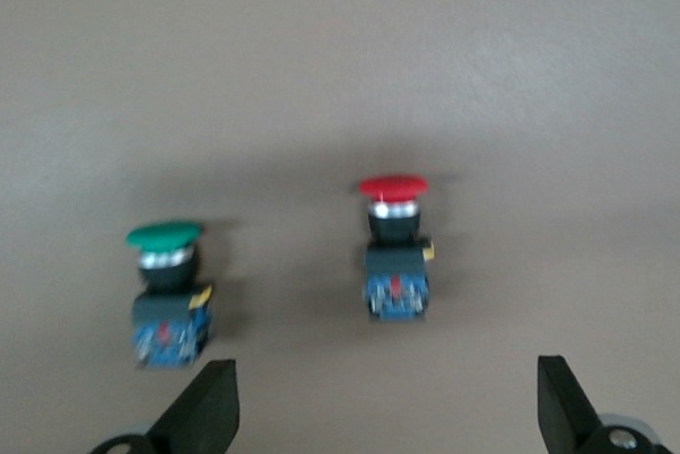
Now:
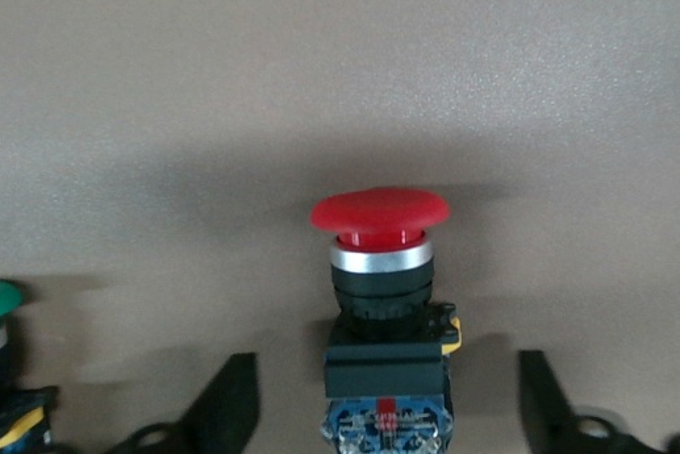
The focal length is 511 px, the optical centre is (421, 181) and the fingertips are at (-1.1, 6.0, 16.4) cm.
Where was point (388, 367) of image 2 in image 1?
[396, 263]
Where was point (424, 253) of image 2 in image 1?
[415, 209]
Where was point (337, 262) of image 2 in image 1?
[370, 212]
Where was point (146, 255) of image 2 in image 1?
[264, 209]
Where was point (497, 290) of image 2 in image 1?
[455, 228]
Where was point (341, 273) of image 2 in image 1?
[372, 218]
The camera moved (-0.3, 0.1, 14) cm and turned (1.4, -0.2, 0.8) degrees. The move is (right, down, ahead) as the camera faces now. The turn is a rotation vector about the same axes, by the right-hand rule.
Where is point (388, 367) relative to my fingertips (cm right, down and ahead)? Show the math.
In image 1: (396, 263)
Lens distortion: small
With the camera's turn undone = (396, 263) rotated by (-1.4, 0.2, -0.8) degrees = (399, 276)
Disparity in y = 276 - 367 = -91 px
Pixels from centre = 276 - 181 = 95 px
Depth = (focal length × move down - pixels from centre × move ahead) / disparity = (511 × 0.1 - 95 × 14) / (-91) = (51.1 - 1330) / (-91) = -1278.9 / (-91) = 14.1 cm
Right of the camera = (x - centre x) × depth / focal length = (388 - 421) × 14.1 / 511 = -0.9 cm
Down from the camera = (y - centre y) × depth / focal length = (367 - 181) × 14.1 / 511 = 5.1 cm
From the fingertips = (right, down, depth) - fingertips = (-0.9, 5.1, 14.1) - (-1.1, 6.0, 16.4) = (0.2, -0.9, -2.3) cm
Between the fingers? maybe
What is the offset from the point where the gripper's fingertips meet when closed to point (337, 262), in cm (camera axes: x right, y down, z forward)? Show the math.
In image 1: (370, 212)
Lens distortion: small
With the camera's turn undone = (370, 212) rotated by (-1.4, 0.2, -0.8) degrees = (372, 225)
Disparity in y = 225 - 262 = -37 px
Pixels from centre = 225 - 181 = 44 px
Depth = (focal length × move down - pixels from centre × move ahead) / disparity = (511 × 0.1 - 44 × 14) / (-37) = (51.1 - 616) / (-37) = -564.9 / (-37) = 15.3 cm
Right of the camera = (x - centre x) × depth / focal length = (337 - 421) × 15.3 / 511 = -2.5 cm
Down from the camera = (y - centre y) × depth / focal length = (262 - 181) × 15.3 / 511 = 2.4 cm
From the fingertips = (right, down, depth) - fingertips = (-2.5, 2.4, 15.3) - (-1.1, 6.0, 16.4) = (-1.4, -3.6, -1.1) cm
Between the fingers? no
